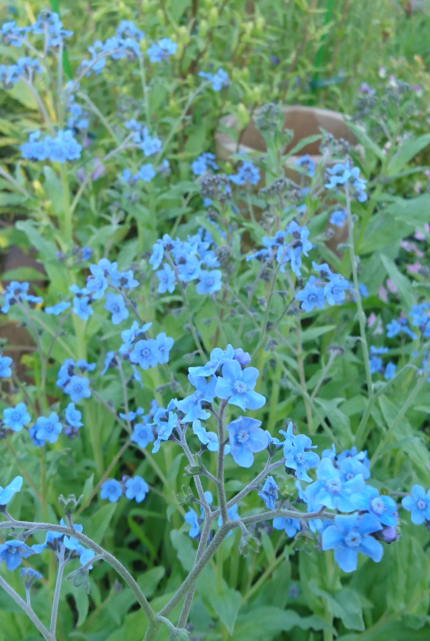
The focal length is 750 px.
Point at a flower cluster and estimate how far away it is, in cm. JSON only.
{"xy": [186, 263], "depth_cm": 48.2}
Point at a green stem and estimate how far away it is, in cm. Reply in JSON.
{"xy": [358, 296], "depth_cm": 48.5}
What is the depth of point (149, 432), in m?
0.51
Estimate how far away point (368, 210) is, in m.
0.64
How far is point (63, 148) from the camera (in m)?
0.60
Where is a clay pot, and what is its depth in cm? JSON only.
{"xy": [302, 131], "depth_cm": 90.7}
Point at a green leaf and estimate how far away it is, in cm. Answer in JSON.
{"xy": [399, 281], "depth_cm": 59.6}
